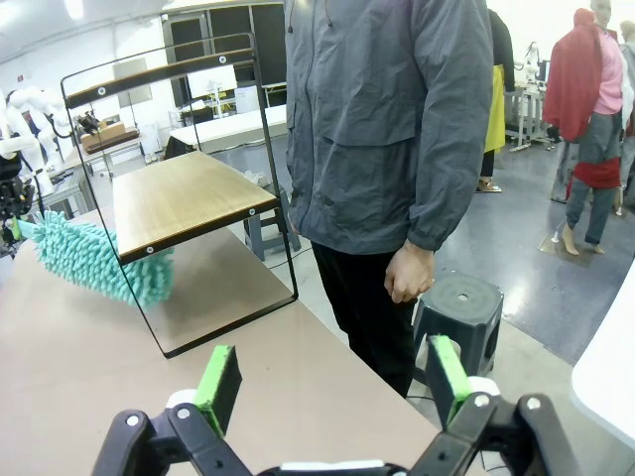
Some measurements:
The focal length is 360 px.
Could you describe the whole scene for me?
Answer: A table in a bright workshop-like room holds a rack with wooden boards in a thin black frame, with a teal duster by it. A person in a grey jacket and black trousers stands next to the table, near a dark stool. Behind them are clothed mannequins, white robot arms and work tables.
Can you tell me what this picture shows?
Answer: A gripper with green-tipped fingers points across a table holding a wood and black metal rack and a fluffy teal duster, while a person in a grey jacket stands beside it.
Camera distance of the dark stool @ column 462, row 303 (centimetres)? Roughly is fine. Say it as you would aloud.
Answer: one hundred nine centimetres
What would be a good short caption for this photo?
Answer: Robot gripper facing a tabletop shelf
